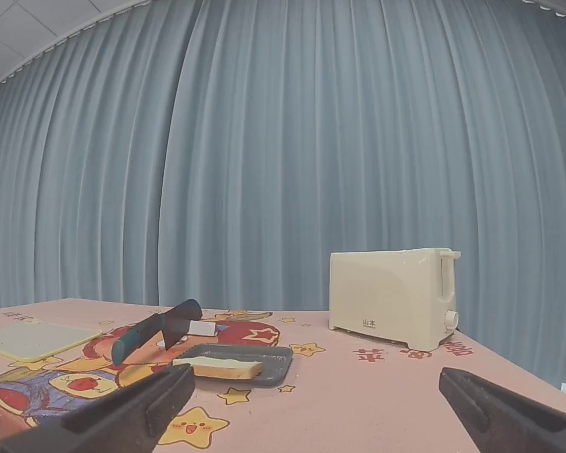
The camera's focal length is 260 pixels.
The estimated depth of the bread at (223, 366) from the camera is 10.1 inches.
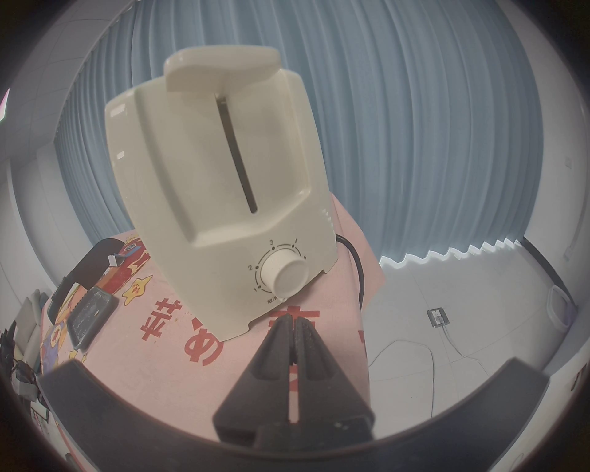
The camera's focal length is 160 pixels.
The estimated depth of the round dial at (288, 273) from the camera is 3.6 inches.
